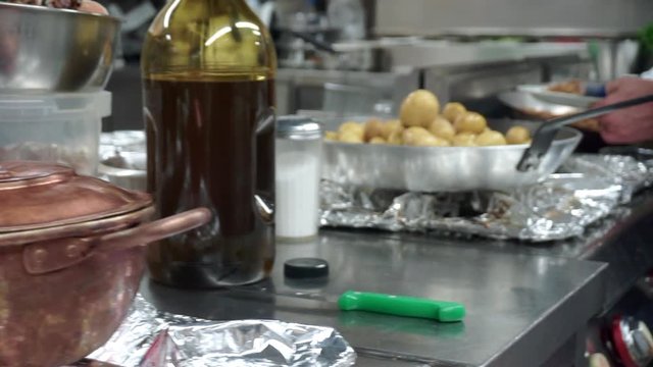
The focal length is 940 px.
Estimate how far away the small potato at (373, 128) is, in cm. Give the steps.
Edges: (368, 120), (368, 141)
Real size ≈ 2.4 cm
Apparent size = 141 - 120 = 21 px
Depth = focal length · real size / apparent size = 940 · 2.4 / 21 = 107.4 cm
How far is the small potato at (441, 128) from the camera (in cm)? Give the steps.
Edges: (432, 121), (454, 136)
Real size ≈ 2.9 cm
Apparent size = √((454 - 432)² + (136 - 121)²) = 27 px
Depth = focal length · real size / apparent size = 940 · 2.9 / 27 = 101.0 cm
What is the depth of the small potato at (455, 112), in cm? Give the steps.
Edges: (444, 117), (461, 103)
Real size ≈ 2.5 cm
Apparent size = √((461 - 444)² + (117 - 103)²) = 22 px
Depth = focal length · real size / apparent size = 940 · 2.5 / 22 = 106.8 cm
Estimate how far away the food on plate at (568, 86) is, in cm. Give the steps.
Edges: (550, 84), (584, 88)
Real size ≈ 6.5 cm
Apparent size = √((584 - 550)² + (88 - 84)²) = 34 px
Depth = focal length · real size / apparent size = 940 · 6.5 / 34 = 179.7 cm
